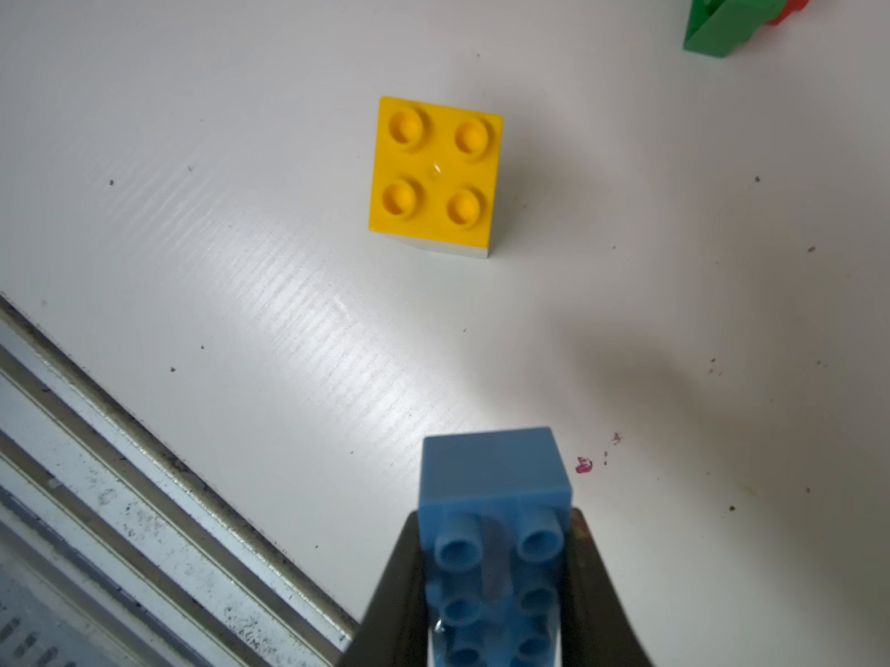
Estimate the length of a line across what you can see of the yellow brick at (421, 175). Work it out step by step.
Real size ≈ 3.2 cm
Opposite edges: (374, 169), (496, 185)
Size in pixels = √((496 − 374)² + (185 − 169)²) = 123 px
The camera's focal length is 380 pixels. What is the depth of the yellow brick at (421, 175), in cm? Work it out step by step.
Distance from the camera = focal length × real size ÷ size in pixels = 380 × 3.2 ÷ 123 = 9.9 cm
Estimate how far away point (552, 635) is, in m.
0.090
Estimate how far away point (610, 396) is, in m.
0.186
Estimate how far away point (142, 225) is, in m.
0.166
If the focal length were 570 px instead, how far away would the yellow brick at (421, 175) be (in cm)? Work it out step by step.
Distance from the camera = focal length × real size ÷ size in pixels = 570 × 3.2 ÷ 123 = 14.8 cm
